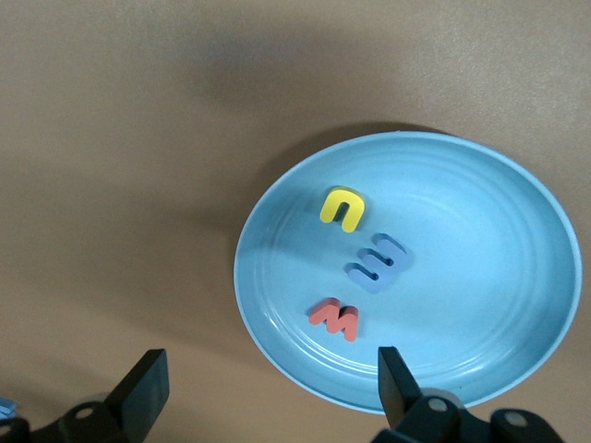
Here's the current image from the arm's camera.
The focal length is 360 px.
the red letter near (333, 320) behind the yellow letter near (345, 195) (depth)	3.6 cm
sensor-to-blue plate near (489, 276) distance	21.8 cm
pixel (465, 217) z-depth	20.7 cm
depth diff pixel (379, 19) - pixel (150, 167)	-5.7 cm
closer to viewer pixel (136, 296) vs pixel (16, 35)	pixel (16, 35)
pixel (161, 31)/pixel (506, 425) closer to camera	pixel (506, 425)
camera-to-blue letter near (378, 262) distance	22.0 cm
